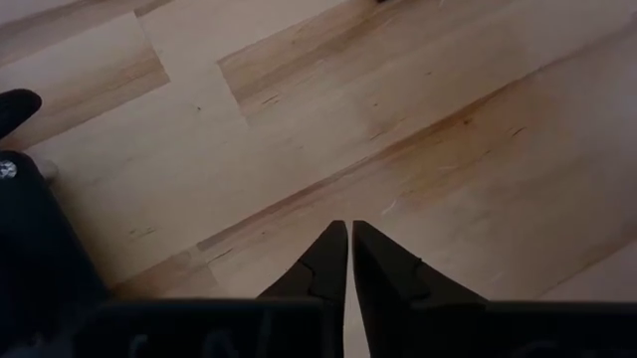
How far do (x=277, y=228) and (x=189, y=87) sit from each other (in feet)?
0.33

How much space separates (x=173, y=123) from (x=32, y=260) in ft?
0.32

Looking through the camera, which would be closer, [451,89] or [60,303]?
[60,303]

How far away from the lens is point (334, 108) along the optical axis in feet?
0.66

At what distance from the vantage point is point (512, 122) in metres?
0.21

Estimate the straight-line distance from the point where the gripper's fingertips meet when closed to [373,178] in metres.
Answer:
0.10

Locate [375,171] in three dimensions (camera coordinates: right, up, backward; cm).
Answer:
(3.5, 0.7, -20.4)

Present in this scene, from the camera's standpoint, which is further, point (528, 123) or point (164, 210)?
point (528, 123)

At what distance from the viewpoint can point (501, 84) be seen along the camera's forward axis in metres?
0.21

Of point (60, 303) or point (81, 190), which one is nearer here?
point (60, 303)

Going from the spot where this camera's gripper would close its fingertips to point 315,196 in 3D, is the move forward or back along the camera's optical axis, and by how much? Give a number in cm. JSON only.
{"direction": "forward", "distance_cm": 9.1}

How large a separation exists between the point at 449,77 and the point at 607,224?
154 mm

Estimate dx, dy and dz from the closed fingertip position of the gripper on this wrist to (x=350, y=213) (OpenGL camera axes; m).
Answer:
(0.009, -0.001, -0.094)

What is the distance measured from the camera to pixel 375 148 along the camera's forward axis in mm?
204

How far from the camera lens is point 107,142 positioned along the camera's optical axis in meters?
0.19

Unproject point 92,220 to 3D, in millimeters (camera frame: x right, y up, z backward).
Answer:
(-134, -22, -186)

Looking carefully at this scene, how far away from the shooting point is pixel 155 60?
188 mm

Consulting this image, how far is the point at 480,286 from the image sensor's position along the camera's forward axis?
21.4 cm

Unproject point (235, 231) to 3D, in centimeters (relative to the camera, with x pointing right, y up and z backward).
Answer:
(-5.2, -3.0, -19.5)

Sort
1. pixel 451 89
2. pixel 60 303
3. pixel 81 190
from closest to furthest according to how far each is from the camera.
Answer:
1. pixel 60 303
2. pixel 81 190
3. pixel 451 89

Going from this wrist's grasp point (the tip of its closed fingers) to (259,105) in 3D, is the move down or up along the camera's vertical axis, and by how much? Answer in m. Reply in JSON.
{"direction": "up", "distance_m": 0.065}

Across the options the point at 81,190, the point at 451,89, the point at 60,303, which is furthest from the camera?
the point at 451,89

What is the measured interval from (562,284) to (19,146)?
35.3 centimetres

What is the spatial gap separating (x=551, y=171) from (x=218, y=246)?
226 mm

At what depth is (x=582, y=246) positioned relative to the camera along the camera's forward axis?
222 mm

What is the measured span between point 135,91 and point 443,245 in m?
0.21

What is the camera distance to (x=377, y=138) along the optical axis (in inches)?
8.03
